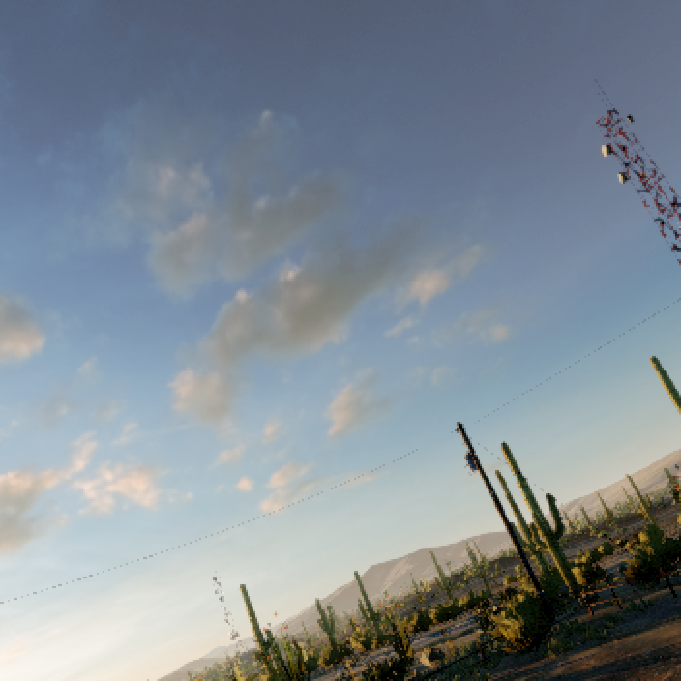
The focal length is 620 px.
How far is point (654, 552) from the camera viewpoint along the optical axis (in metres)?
26.9

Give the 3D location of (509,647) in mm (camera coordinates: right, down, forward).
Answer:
(6023, 10957, 20294)

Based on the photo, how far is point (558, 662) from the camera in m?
16.2

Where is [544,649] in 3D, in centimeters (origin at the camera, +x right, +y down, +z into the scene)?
(690, 1049, 1923)

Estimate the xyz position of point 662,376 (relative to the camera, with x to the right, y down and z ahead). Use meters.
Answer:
(15.87, 1.97, 29.43)

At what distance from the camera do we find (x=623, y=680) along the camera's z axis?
1175cm

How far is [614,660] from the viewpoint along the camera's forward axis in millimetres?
13716

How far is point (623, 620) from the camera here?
718 inches

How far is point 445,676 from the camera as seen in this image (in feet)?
67.3

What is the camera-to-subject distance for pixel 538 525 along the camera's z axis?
31112mm

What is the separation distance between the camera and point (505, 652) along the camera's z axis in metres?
20.9

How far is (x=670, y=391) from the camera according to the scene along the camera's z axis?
1148 inches
